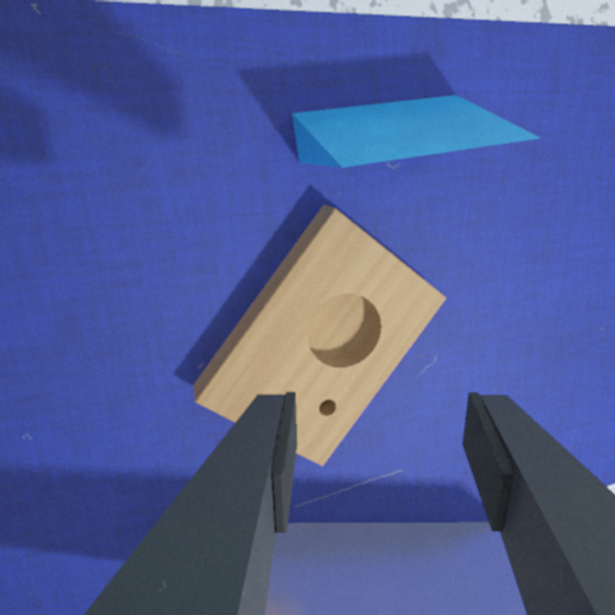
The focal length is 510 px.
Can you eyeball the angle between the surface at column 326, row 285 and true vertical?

90 deg.

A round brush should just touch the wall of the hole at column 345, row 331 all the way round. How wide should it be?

3.6 centimetres.

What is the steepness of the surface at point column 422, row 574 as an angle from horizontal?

90 deg.

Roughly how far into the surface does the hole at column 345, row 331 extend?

1.2 centimetres.

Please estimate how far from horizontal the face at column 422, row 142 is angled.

71 deg.

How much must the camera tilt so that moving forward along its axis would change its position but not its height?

68 deg.

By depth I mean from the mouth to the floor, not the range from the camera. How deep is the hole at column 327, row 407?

1.1 centimetres.

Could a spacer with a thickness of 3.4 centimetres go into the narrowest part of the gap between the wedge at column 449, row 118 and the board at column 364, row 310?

No.

